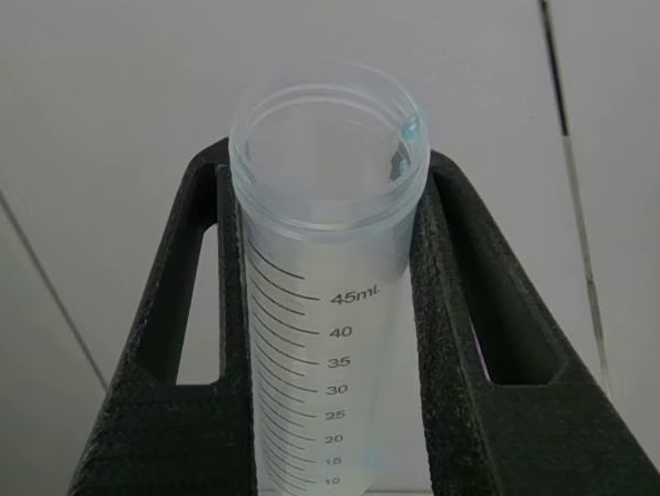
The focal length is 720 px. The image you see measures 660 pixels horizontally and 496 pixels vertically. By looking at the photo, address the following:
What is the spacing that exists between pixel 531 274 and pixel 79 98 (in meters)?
0.328

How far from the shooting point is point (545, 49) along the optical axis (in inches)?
15.55

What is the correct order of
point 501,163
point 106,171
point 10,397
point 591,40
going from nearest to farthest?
point 591,40 < point 501,163 < point 106,171 < point 10,397

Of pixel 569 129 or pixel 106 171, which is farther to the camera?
pixel 106 171

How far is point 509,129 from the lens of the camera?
42.9 cm

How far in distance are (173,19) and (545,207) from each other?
0.258 metres

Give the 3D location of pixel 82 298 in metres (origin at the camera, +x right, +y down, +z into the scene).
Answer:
(-0.219, 0.044, 0.622)

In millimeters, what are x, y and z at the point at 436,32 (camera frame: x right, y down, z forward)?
(59, -121, 400)

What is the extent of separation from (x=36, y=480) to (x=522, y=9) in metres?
0.781

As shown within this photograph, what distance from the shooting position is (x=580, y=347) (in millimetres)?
529

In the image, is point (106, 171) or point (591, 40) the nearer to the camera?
point (591, 40)

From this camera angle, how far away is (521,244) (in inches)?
18.78

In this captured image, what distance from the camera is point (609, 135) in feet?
1.378

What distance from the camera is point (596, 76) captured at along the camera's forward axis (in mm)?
400

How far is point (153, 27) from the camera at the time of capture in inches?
17.00

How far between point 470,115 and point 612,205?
0.102 m

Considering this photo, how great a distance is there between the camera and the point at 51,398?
0.730 metres

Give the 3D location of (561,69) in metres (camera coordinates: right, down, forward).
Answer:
(0.127, -0.099, 0.401)

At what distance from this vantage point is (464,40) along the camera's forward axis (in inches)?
15.75

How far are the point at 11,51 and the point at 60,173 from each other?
10.0cm

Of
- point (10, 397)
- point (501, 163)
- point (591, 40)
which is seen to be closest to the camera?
point (591, 40)

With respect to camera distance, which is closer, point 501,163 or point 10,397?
point 501,163

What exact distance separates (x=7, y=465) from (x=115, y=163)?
537 mm
